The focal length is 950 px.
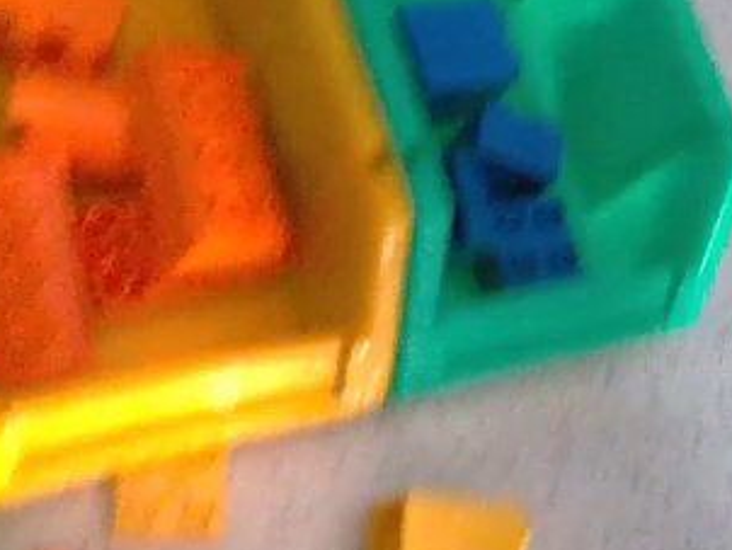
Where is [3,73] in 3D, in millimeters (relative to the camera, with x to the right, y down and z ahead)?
(-112, -62, 299)

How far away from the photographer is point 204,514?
27.2cm

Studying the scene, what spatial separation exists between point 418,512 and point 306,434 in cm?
4.8

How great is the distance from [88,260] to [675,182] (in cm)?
18.8

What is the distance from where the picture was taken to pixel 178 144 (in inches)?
10.27

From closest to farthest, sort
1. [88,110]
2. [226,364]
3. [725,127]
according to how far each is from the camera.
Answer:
[226,364] < [88,110] < [725,127]

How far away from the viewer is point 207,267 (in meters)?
0.26

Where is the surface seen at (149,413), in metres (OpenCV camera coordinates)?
(-0.056, 0.036, 0.246)

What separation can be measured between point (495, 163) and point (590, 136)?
5.2cm

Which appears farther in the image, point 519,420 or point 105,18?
point 519,420

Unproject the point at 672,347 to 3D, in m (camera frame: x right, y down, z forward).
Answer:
(0.118, 0.028, 0.357)

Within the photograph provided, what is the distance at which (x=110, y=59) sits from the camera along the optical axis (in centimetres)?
29.0

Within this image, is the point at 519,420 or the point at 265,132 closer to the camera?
the point at 265,132

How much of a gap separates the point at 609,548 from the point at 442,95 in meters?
0.17

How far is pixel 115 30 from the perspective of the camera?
284 mm

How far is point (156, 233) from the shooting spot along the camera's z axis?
0.27m

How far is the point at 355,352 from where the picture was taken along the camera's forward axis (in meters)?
0.26

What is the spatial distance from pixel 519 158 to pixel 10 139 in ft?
0.52

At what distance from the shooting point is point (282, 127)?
0.950 ft

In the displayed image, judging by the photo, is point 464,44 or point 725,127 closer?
point 725,127

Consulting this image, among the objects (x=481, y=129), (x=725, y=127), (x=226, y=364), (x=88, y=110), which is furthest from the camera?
(x=481, y=129)

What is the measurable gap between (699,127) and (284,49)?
133 millimetres

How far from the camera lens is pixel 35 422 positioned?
0.23 meters
